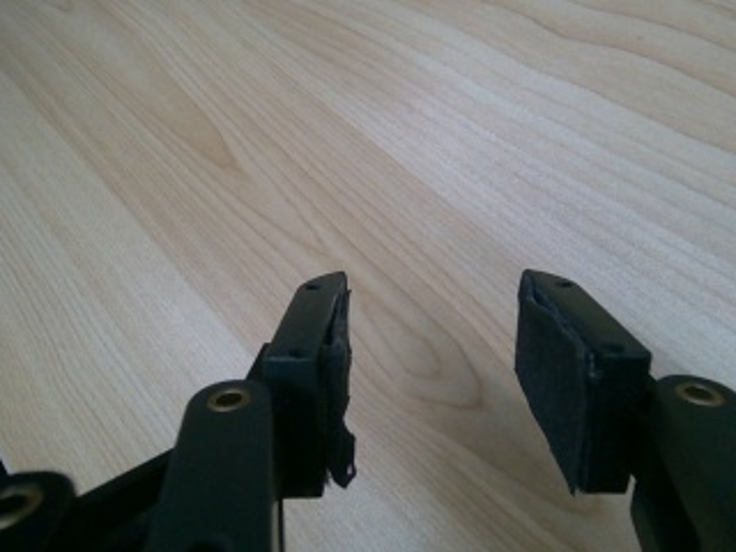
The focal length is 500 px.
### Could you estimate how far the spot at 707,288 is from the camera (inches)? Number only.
5

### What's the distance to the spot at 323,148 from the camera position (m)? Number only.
0.17

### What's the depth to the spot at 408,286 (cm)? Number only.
15

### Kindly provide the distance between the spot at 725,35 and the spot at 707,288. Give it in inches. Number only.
3

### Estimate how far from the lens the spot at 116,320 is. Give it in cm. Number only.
17

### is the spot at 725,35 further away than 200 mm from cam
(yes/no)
no

